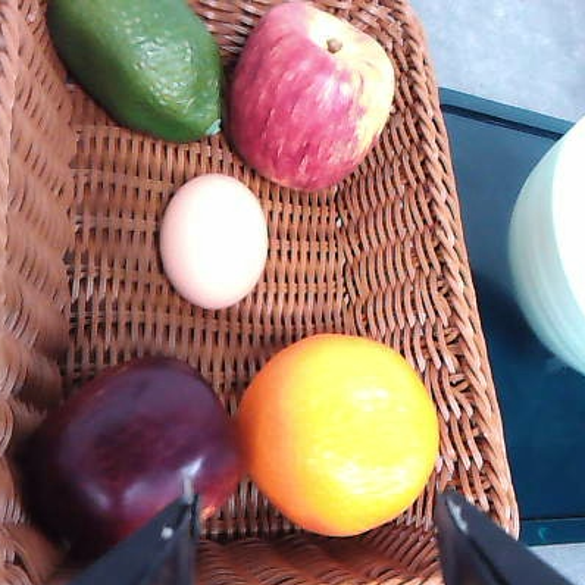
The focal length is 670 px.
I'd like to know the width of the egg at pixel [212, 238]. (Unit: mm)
About 43 millimetres.

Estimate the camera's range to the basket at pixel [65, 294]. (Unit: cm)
It's about 26.7 centimetres away.

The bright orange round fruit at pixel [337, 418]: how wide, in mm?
The bright orange round fruit at pixel [337, 418]: about 74 millimetres.

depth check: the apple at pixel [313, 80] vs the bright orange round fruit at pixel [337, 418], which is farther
The apple sits farther back.

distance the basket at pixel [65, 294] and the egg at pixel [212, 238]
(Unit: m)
Looks like 0.063 metres.

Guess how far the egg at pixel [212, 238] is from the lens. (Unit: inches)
About 10.5 inches.

